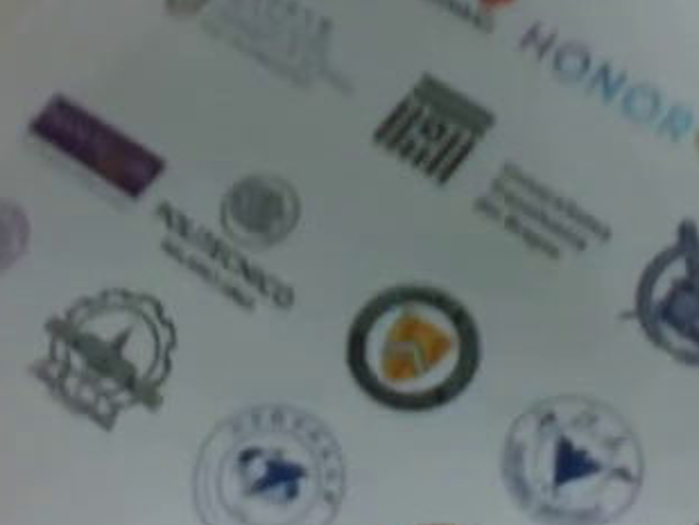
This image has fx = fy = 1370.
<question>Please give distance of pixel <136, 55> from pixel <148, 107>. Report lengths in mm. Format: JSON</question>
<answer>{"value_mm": 11}</answer>
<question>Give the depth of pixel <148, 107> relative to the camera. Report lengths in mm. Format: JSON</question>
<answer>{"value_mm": 215}</answer>
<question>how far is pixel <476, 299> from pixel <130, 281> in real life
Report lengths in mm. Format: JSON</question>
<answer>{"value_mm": 50}</answer>
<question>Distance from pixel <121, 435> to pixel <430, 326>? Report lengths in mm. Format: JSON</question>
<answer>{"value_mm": 46}</answer>
